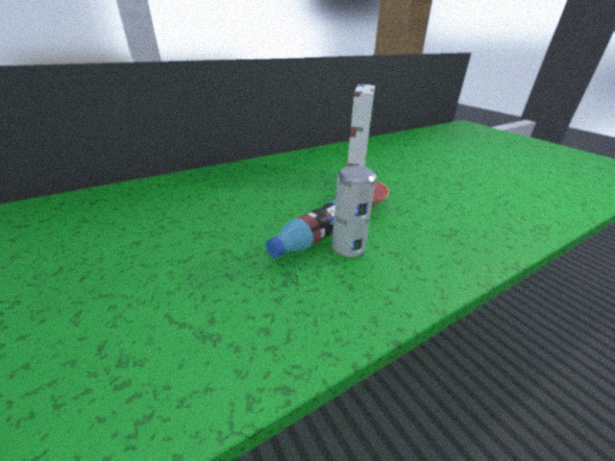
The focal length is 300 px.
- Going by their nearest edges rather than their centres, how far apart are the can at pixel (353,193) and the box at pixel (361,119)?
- 0.183 m.
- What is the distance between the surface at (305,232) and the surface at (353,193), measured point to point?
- 0.098 m.
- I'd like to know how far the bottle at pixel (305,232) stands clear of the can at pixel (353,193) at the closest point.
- 0.007 m.
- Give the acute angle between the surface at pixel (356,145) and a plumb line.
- 0 deg.
